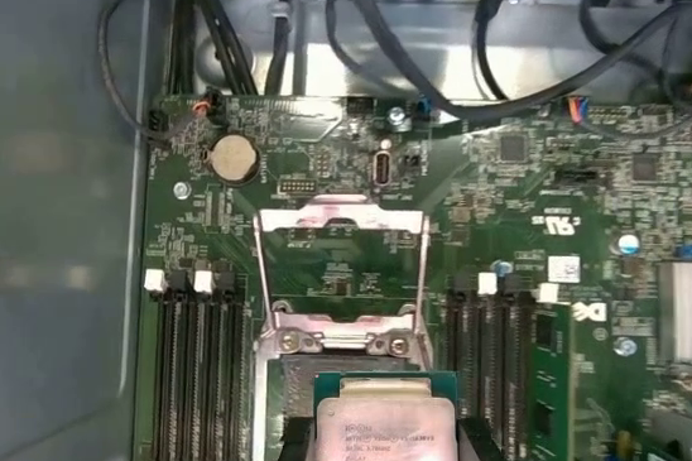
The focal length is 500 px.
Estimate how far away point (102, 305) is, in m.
0.194
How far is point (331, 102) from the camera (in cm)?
22.4
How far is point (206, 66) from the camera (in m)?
0.243
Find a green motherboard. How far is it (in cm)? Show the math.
Location: (554, 222)
Edges: (150, 293), (662, 294)
Size in the image = √((662 - 150)² + (294 - 293)²) = 512 px
True size ≈ 21.7 cm
Distance = focal length · true size / size in the image = 500 · 21.7 / 512 = 21.2 cm
